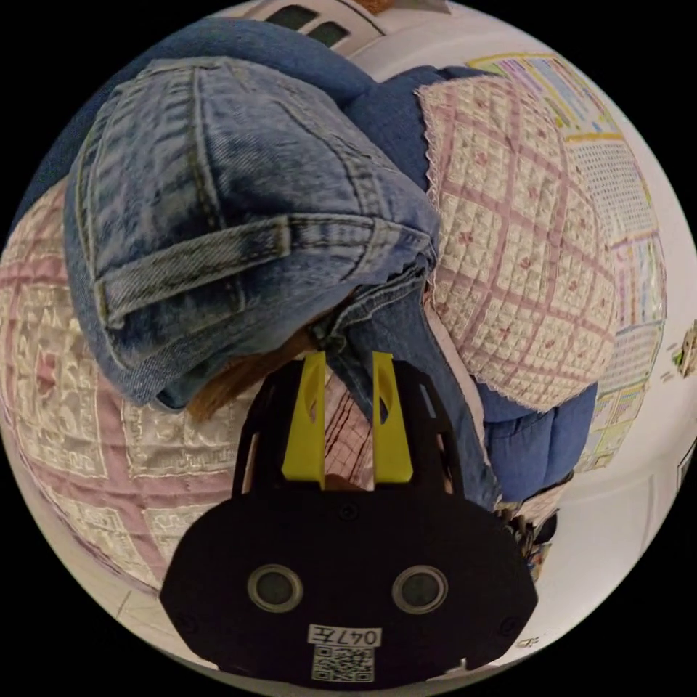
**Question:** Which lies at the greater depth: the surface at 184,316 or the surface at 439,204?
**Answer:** The surface at 439,204.

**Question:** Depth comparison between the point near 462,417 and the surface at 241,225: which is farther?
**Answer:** The point near 462,417.

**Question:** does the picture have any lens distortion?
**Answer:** yes, it's a round fisheye view with strong bending and black corners.

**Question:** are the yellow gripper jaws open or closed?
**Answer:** they're open, with a gap between them.

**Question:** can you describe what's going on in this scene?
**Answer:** a black gripper with yellow jaws is held close to some blue denim clothing. the denim is lying over blue padded furniture with pink and cream quilted covers. colourful charts or posters are up on the pale wall to the right.

